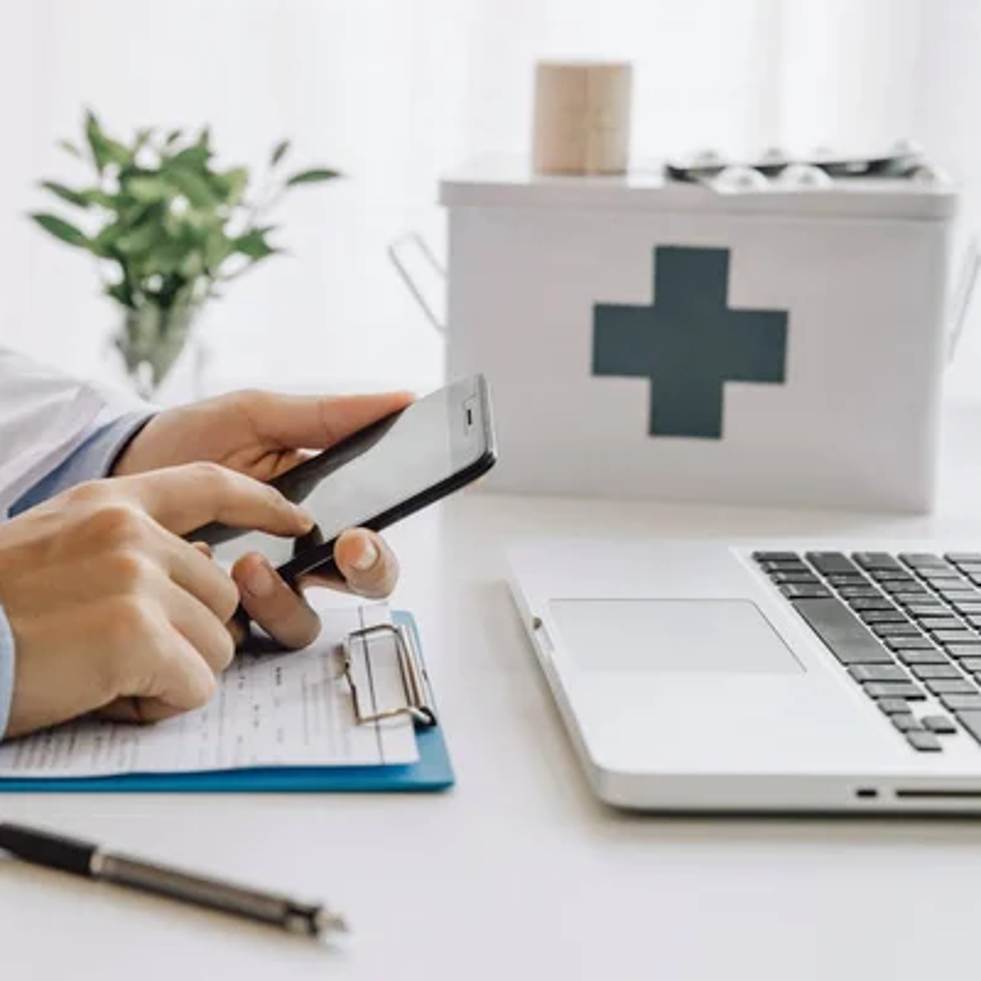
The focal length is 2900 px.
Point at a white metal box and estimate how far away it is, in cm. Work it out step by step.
Pixel: (707, 337)
Endpoints: (447, 307), (942, 361)
Apparent size = √((942 − 447)² + (361 − 307)²) = 498 px
Real size ≈ 24.5 cm
Distance = focal length × real size ÷ apparent size = 2900 × 24.5 ÷ 498 = 142.7 cm
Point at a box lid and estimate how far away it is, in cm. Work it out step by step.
Pixel: (695, 194)
Endpoints: (445, 185), (955, 204)
Apparent size = √((955 − 445)² + (204 − 185)²) = 510 px
Real size ≈ 24.9 cm
Distance = focal length × real size ÷ apparent size = 2900 × 24.9 ÷ 510 = 141.6 cm
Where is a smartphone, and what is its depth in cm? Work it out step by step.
Pixel: (374, 479)
Endpoints: (221, 562), (491, 410)
Apparent size = √((491 − 221)² + (562 − 410)²) = 310 px
Real size ≈ 12.2 cm
Distance = focal length × real size ÷ apparent size = 2900 × 12.2 ÷ 310 = 114.1 cm
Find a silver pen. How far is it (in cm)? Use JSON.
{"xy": [150, 876], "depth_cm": 93.9}
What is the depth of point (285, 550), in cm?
115.2
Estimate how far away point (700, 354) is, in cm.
142.6
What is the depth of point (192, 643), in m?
1.065
